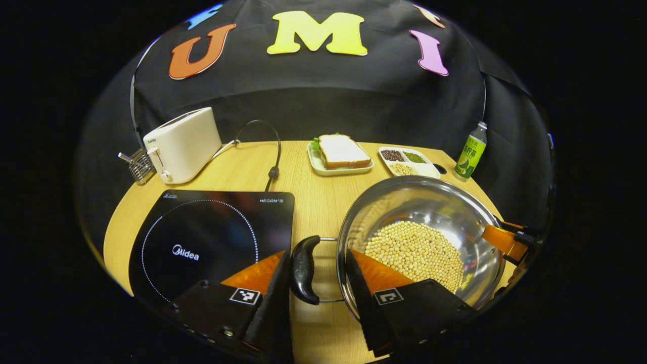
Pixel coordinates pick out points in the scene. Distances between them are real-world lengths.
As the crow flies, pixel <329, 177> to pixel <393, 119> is 36.6 centimeters.
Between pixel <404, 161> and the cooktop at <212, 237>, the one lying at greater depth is pixel <404, 161>.
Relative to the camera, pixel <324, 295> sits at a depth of 13.9 centimeters.
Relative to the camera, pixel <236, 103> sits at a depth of 44.1 centimeters.
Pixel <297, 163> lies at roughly 36.3 centimeters from the camera.
